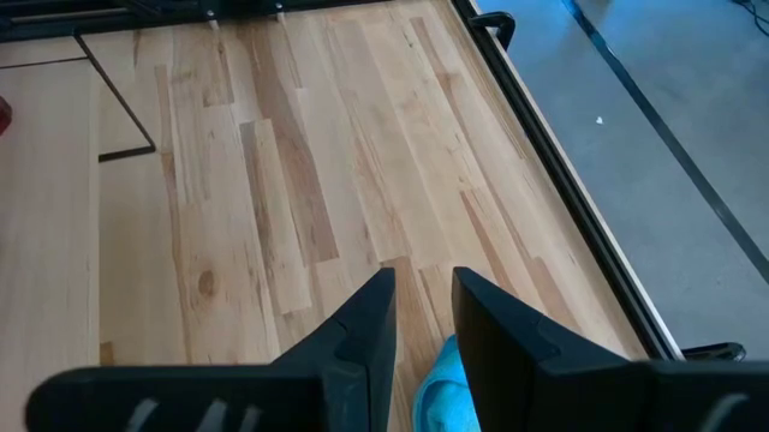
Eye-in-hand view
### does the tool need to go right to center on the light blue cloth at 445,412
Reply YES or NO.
YES

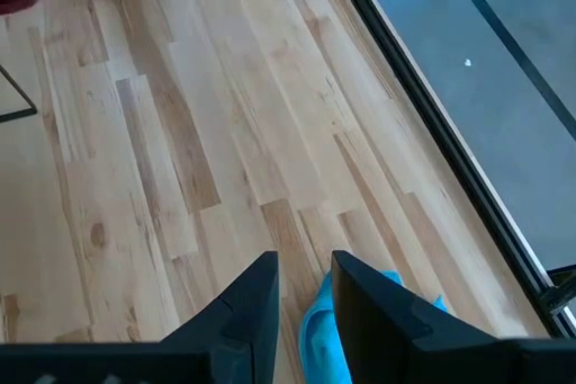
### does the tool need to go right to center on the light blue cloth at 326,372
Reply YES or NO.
YES

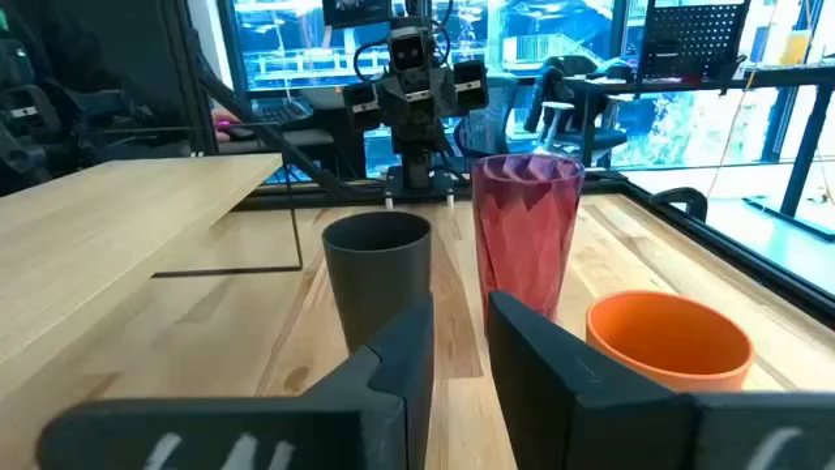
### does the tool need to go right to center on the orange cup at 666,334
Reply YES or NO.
YES

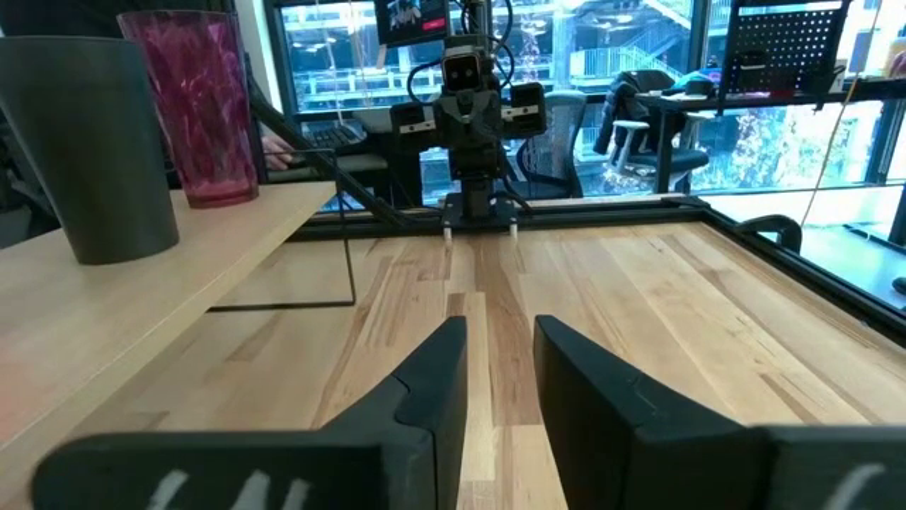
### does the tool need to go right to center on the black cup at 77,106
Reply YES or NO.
NO

